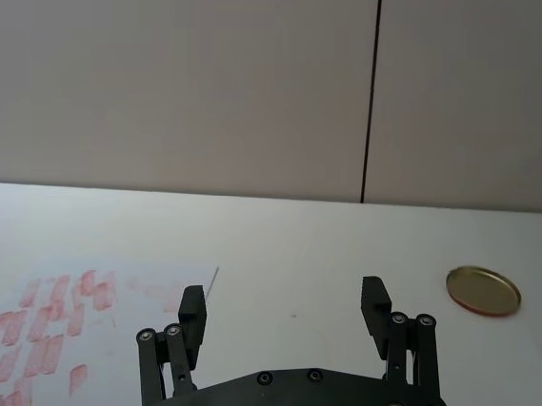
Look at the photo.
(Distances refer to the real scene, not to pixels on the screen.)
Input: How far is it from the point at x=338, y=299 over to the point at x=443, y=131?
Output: 0.234 m
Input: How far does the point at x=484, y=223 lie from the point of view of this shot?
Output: 0.445 m
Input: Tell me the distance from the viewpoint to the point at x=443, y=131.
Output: 0.435 m
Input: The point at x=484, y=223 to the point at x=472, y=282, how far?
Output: 0.108 m
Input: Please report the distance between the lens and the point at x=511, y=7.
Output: 0.357 m
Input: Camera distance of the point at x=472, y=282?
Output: 0.370 m
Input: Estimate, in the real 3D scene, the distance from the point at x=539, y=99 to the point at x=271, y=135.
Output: 0.301 m
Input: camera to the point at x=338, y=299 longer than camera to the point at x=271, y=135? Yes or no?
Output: no
